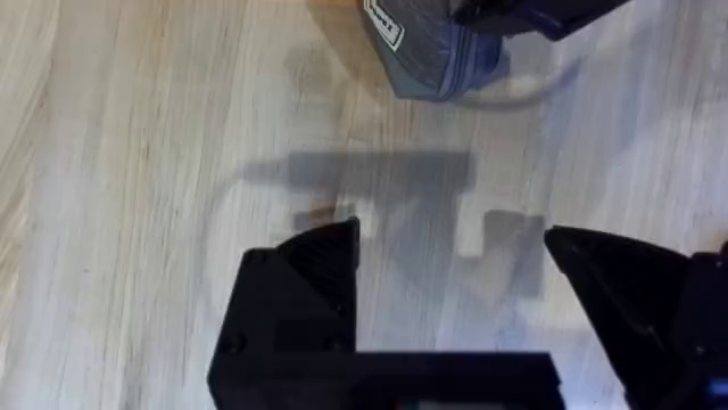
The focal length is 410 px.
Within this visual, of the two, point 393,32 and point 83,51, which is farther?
point 83,51

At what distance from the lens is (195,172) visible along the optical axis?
1.018 ft

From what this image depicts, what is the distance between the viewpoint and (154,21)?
30.8 centimetres

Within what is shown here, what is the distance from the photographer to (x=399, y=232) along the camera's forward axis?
0.309 m

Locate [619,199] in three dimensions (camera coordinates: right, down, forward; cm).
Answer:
(19.2, -0.7, 30.8)

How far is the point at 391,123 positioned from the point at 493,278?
13.8 centimetres

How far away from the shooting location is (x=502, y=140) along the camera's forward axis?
0.308 m

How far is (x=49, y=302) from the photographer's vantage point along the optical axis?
31.3cm

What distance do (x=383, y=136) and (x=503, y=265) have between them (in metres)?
0.131

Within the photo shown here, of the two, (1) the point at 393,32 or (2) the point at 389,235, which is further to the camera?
(2) the point at 389,235

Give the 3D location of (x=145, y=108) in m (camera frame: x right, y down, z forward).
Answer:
(-0.161, -0.075, 0.310)

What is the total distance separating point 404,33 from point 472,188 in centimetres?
12.0

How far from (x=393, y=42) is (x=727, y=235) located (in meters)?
0.285

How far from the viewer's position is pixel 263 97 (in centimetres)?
30.9

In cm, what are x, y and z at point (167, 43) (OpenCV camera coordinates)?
(-14.4, -12.3, 30.8)

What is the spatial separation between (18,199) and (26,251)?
3.9 centimetres

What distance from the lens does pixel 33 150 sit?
311 mm

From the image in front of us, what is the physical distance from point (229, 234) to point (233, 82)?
11.3 cm

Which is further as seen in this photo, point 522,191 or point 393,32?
point 522,191

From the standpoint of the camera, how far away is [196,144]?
1.016 feet

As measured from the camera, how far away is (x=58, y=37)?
0.309 meters
